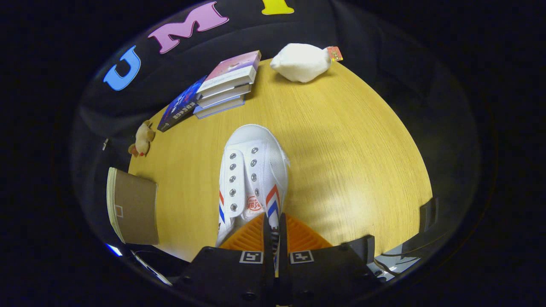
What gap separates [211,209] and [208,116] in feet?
1.012

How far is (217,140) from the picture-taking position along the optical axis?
0.324 m

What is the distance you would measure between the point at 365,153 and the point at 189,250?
472 mm

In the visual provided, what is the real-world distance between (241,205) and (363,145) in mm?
234

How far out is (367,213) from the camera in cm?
17.7

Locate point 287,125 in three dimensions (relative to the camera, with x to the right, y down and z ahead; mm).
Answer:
(24, -80, 288)

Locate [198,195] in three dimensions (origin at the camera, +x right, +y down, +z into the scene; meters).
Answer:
(-0.178, 0.097, 0.277)

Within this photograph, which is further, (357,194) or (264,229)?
(357,194)

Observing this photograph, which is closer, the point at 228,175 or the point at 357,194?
the point at 228,175

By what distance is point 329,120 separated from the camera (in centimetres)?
26.6

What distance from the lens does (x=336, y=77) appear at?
1.036 feet

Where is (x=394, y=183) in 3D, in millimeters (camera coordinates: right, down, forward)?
(211, 51, 179)

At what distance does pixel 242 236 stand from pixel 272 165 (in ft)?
0.297

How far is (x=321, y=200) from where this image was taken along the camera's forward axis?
0.690ft

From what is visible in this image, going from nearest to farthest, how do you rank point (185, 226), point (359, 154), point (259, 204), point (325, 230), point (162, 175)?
point (259, 204) → point (325, 230) → point (359, 154) → point (185, 226) → point (162, 175)

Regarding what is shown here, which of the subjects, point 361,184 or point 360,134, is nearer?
point 361,184

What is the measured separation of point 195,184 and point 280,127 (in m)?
0.251

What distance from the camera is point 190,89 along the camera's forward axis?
1.299 feet

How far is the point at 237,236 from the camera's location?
0.095 meters

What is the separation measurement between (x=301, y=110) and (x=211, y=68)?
57.7 cm

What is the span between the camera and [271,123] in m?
0.302

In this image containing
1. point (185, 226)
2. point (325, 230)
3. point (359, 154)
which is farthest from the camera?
point (185, 226)

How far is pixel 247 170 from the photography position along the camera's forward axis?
159mm
